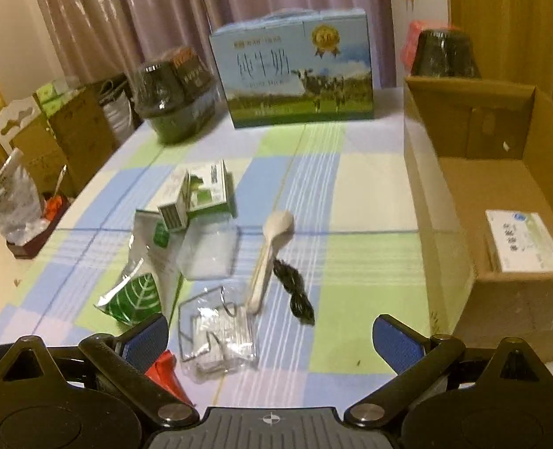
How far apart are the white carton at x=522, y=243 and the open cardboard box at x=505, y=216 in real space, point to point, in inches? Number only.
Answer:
2.1
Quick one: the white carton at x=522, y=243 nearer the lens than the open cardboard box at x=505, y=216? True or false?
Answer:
True
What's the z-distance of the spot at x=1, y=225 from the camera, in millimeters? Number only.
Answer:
923
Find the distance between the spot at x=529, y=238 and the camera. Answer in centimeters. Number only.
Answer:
26.9
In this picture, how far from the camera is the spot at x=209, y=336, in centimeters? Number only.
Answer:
30.5
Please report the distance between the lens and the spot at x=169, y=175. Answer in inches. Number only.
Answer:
22.3
